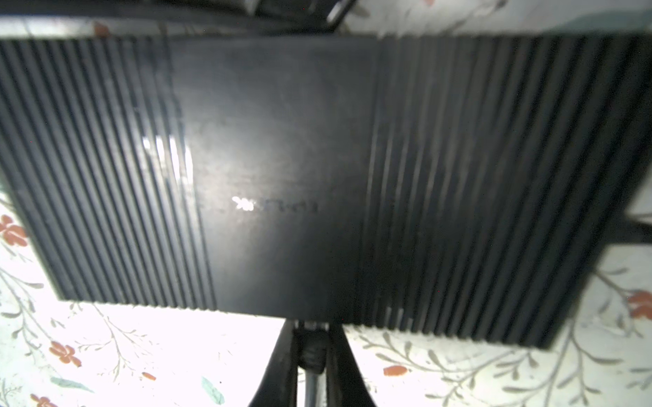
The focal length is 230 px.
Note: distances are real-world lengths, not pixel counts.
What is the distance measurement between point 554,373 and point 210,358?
154 mm

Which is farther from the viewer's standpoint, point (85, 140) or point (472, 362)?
point (472, 362)

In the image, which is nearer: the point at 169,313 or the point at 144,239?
the point at 144,239

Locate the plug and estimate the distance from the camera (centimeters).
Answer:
[312, 350], 8.0 centimeters

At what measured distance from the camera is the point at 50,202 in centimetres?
5.8

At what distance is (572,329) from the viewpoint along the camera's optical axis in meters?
0.095

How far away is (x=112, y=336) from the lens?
11.6cm

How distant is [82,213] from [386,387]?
0.444 feet

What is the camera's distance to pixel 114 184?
55mm

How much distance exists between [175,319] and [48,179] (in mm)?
77

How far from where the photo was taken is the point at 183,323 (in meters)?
0.108

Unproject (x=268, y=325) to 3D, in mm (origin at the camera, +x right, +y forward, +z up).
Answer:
(-26, 105, -51)

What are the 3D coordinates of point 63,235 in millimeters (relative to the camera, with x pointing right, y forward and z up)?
(-72, 60, -8)

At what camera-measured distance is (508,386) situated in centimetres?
11.0

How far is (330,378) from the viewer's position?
0.245 ft

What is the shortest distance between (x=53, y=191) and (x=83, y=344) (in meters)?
0.114

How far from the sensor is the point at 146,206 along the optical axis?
0.186ft
